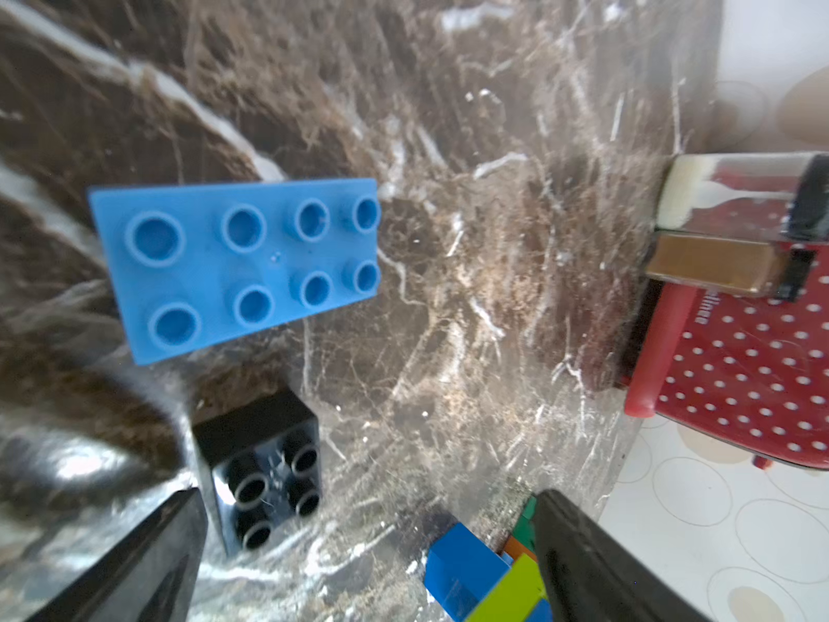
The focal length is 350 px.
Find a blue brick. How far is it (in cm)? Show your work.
Position in the image: (230, 260)
Edge pixels: (110, 276), (378, 266)
Apparent span = sqrt((378 - 110)**2 + (276 - 266)**2) = 268 px
True span ~ 6.1 cm
Depth = focal length * true span / apparent span = 350 * 6.1 / 268 = 8.0 cm
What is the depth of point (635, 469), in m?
0.676
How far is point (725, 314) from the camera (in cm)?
34.9
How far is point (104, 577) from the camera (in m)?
0.065
